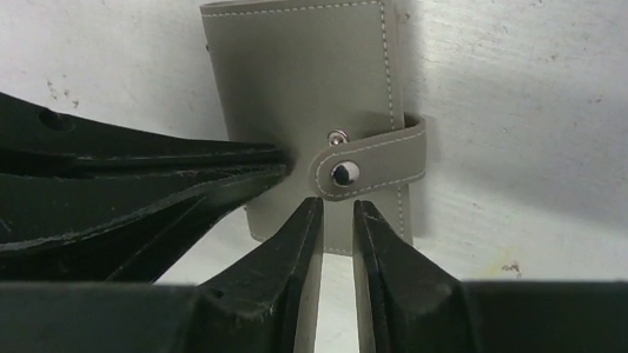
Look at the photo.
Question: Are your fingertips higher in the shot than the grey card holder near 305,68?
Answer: no

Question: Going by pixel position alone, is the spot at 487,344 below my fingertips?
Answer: yes

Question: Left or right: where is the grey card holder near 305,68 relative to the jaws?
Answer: left

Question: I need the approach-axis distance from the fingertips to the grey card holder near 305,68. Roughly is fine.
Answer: ~2 inches

